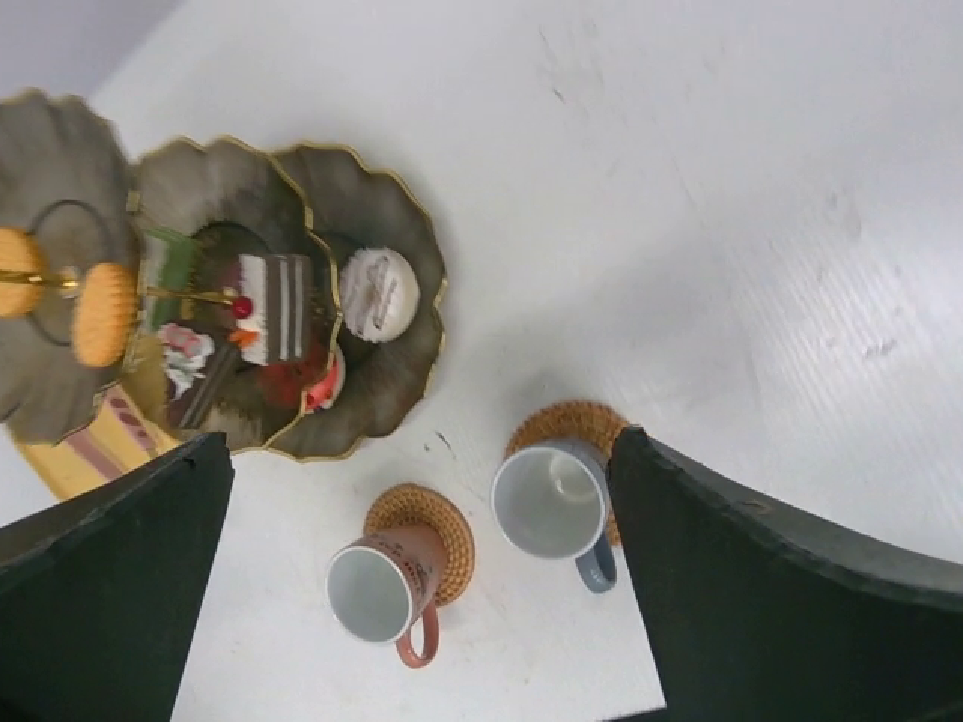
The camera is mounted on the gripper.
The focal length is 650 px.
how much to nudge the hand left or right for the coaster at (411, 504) Left 0.9 centimetres
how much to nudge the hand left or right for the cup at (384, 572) Left 2.7 centimetres
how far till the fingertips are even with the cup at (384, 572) About 10.2 centimetres
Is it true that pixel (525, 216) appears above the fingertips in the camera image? Yes
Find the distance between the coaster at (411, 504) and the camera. About 52.2 centimetres
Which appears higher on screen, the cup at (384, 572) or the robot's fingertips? The robot's fingertips
